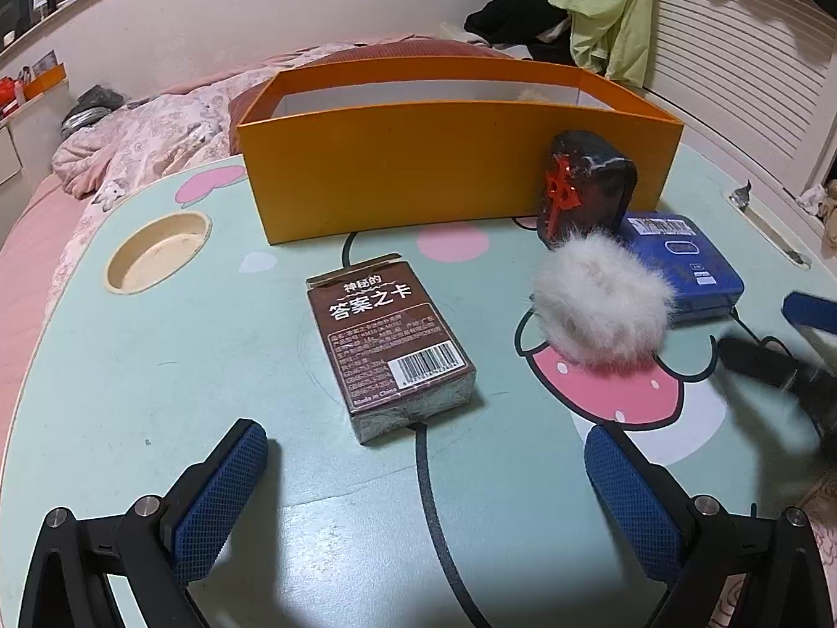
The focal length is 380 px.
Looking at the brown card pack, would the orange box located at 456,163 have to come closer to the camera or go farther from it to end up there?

closer

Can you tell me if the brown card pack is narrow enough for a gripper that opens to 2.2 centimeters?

No.

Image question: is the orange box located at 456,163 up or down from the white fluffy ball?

up

